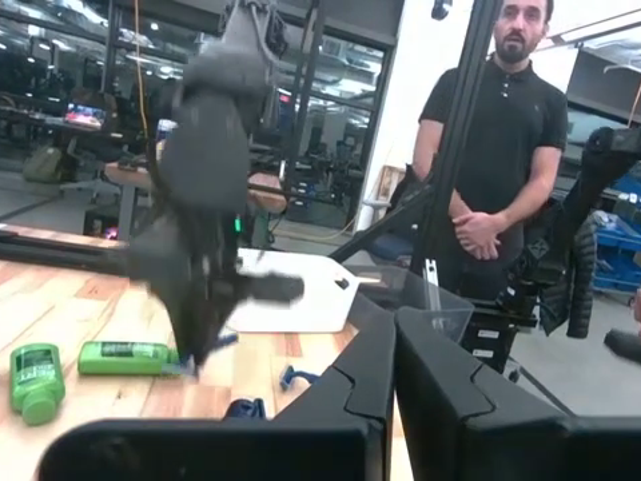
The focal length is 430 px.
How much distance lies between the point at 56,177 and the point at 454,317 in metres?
4.29

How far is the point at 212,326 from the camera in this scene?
0.39 metres

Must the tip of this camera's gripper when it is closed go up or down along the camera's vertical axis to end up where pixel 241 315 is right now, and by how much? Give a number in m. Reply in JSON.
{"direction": "down", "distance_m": 0.083}

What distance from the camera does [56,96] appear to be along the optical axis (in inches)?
151.30

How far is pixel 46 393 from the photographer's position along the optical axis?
0.38 m

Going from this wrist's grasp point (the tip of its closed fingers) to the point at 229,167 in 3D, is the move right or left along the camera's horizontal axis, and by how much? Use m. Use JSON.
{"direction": "left", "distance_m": 0.084}

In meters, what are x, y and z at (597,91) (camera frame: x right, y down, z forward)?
(2.974, -1.602, 4.387)

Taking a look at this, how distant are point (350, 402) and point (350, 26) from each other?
187.27 inches

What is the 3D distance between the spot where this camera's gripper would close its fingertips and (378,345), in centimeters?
2.7

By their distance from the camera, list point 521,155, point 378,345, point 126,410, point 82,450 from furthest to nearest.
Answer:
point 521,155, point 126,410, point 378,345, point 82,450

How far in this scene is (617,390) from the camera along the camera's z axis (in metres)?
2.46

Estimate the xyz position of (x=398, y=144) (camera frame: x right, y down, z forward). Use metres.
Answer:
(0.775, -0.940, 4.224)

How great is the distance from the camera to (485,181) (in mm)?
1068

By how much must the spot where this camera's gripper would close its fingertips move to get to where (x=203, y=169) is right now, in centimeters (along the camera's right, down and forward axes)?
(-10.1, -7.0, 20.4)

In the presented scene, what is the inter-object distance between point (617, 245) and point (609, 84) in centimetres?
172.2

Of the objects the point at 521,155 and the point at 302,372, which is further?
the point at 521,155

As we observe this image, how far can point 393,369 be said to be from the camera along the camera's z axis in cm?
7.6

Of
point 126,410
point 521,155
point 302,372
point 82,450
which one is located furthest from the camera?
point 521,155

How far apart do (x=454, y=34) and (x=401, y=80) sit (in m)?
0.66

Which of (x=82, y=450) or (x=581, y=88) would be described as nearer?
(x=82, y=450)

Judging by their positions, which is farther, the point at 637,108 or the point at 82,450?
the point at 637,108

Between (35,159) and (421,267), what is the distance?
4.23m

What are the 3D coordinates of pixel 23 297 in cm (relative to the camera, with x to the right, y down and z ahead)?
(-38.1, 7.3, 58.4)

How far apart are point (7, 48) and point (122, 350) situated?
173.87 inches

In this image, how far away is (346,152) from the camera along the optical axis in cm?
441.7

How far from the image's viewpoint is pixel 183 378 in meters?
0.47

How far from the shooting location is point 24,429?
36.1 centimetres
